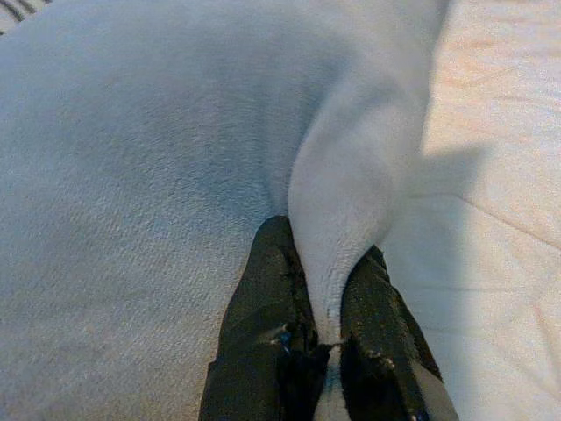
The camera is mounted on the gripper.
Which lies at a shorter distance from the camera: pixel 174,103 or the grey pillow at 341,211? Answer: grey pillow at 341,211
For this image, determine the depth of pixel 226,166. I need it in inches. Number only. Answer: 3.9
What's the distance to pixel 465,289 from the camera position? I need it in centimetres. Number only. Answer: 26.8
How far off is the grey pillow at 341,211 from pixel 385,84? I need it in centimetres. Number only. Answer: 4.8
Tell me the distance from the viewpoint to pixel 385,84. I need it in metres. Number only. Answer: 0.101
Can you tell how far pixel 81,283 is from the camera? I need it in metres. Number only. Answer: 0.082
